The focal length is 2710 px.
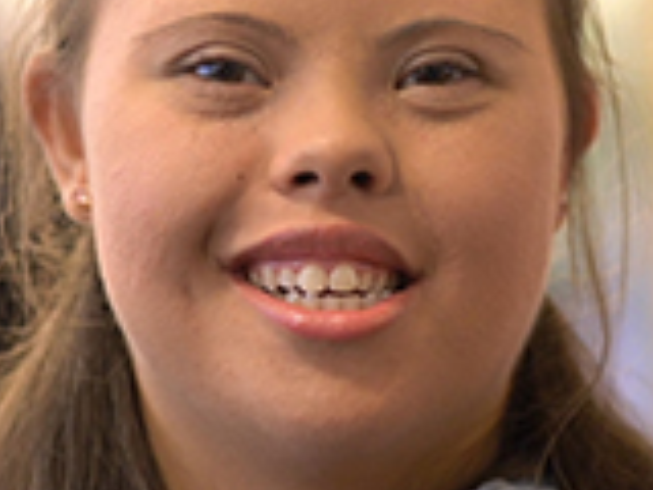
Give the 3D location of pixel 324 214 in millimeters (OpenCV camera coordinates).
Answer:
(-1, -12, 1099)

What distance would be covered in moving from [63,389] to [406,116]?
0.28 metres

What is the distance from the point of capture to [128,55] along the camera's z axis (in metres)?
1.15

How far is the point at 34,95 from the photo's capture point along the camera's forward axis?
1.28 m

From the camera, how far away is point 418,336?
1106 millimetres

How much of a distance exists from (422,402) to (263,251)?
3.6 inches

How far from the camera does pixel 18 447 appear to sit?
4.29ft

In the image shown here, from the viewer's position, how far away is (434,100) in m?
1.11

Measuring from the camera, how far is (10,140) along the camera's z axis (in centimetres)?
140

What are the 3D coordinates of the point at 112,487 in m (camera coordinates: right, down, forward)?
(-0.10, 0.11, 1.25)

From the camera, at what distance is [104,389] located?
1283 millimetres

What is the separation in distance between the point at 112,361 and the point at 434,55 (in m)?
0.26

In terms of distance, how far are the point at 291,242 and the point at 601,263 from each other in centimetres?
34

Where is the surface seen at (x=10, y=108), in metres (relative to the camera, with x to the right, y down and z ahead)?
(-0.16, -0.07, 1.38)

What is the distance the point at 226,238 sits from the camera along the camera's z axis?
1.12m

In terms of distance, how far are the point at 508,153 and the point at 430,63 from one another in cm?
5

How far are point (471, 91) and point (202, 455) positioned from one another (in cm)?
21

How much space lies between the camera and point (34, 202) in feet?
4.55
